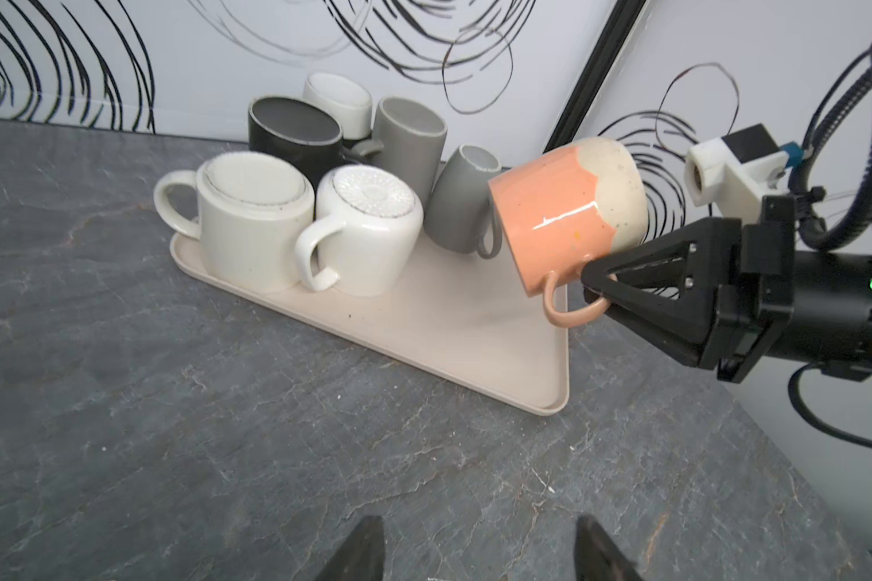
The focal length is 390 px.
Input: Seen from the camera, to align the gripper with the white mug at (255, 197), should I move the gripper left or right?
Output: left
Input: Suppose both were swapped for identical balls at the same spots. Which ball would appear larger, the glossy orange ceramic mug at (568, 202) or the grey mug at (461, 214)?
Output: the glossy orange ceramic mug
Input: If the camera were rotated 180 degrees about its viewing axis, would the glossy orange ceramic mug at (568, 202) appear to the left of the gripper?
Output: yes
Input: Would 'it's to the left of the glossy orange ceramic mug at (568, 202)' be a correct hint for locating the white mug at (255, 197) in this photo?
Output: yes
